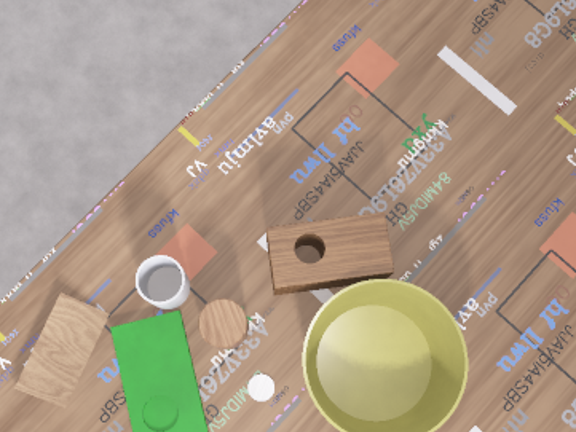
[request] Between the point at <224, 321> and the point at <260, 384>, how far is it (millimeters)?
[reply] 88 mm
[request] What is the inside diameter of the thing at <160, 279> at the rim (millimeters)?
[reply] 41 mm
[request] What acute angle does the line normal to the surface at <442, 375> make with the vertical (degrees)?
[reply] 76°
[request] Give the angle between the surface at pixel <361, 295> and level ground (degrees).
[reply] 78°
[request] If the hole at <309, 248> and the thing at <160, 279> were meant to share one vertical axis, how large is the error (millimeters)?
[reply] 139 mm
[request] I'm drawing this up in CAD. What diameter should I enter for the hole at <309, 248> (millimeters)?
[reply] 28 mm
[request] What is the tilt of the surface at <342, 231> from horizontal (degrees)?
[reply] 0°
